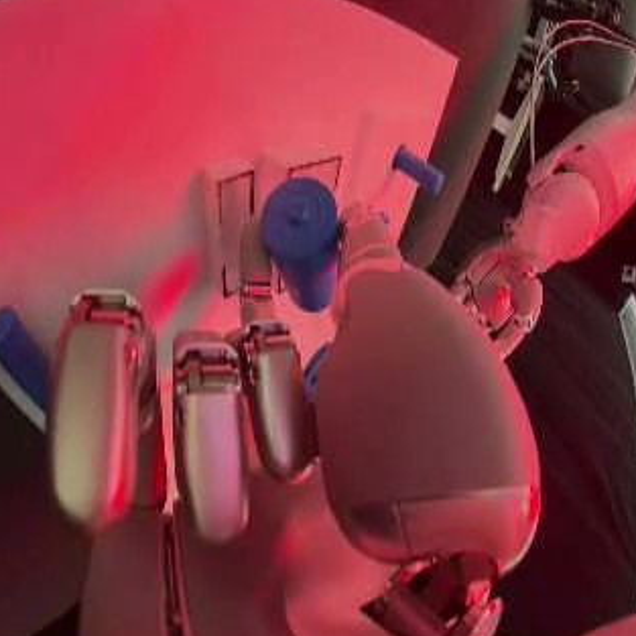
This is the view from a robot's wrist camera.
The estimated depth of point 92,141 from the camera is 6.0 cm.
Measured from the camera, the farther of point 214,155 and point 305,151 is point 305,151.
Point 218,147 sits 9.8 cm from the camera.
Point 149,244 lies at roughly 9.6 cm from the camera.
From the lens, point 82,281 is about 7.8 cm away.
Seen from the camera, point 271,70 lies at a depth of 9.5 cm.
